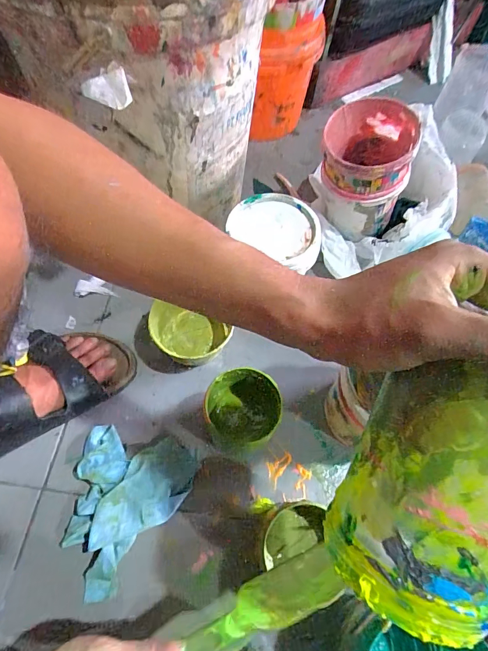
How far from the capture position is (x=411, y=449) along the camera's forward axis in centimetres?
18.8

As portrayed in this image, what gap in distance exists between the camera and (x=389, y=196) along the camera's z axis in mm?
541

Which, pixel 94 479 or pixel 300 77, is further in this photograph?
pixel 300 77

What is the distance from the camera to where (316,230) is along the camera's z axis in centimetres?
50.3

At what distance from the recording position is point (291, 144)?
742 mm

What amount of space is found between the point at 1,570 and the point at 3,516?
0.185 ft

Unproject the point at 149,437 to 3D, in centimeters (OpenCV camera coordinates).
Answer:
(-12.3, 14.6, 49.2)

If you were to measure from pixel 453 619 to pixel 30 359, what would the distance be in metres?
0.483

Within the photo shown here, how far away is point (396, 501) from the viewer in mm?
187

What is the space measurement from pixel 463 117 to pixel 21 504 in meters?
0.948

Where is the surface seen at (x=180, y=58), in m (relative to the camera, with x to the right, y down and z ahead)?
(-0.058, -0.247, 0.349)

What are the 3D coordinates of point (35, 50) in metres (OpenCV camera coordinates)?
(-0.190, -0.251, 0.345)

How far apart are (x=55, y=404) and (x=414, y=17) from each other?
1.007 m

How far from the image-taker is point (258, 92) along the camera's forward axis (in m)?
0.651

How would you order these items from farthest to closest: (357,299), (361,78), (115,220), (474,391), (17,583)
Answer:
(361,78) → (17,583) → (115,220) → (357,299) → (474,391)

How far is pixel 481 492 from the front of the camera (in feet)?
0.560

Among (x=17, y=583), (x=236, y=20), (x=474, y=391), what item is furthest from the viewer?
(x=17, y=583)

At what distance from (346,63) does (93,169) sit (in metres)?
0.723

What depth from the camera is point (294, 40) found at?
603mm

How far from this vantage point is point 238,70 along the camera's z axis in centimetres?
40.7

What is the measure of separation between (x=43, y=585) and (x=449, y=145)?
903 mm

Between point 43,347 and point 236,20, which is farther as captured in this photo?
point 43,347

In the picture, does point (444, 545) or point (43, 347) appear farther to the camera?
point (43, 347)
